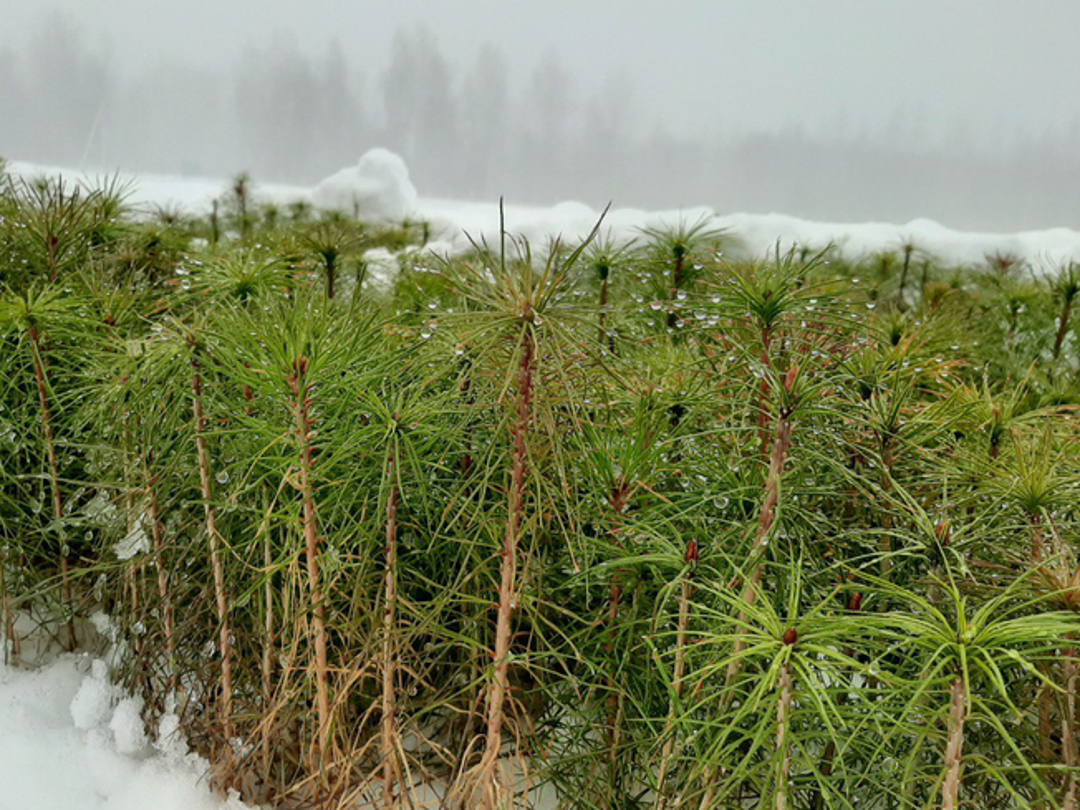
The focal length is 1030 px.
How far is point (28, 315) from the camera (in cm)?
52.0
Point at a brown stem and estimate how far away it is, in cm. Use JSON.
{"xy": [509, 573], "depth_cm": 38.8}
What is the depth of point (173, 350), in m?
0.434
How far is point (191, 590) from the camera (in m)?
0.523
